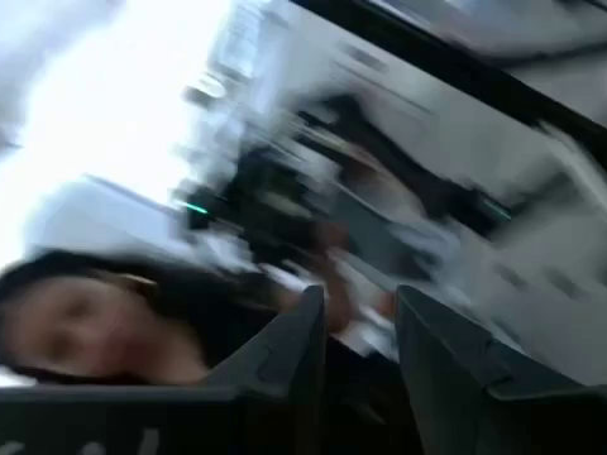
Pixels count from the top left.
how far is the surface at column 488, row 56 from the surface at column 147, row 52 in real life Approximately 1.7 metres.
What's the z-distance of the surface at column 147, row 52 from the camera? 1.8 metres or so.
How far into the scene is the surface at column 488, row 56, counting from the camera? The depth is 0.5 metres.
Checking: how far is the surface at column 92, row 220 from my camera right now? Roughly 1.7 metres from the viewpoint.
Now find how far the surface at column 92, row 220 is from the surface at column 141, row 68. I'd say 0.7 metres.
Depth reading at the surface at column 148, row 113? Looks like 1.7 metres.
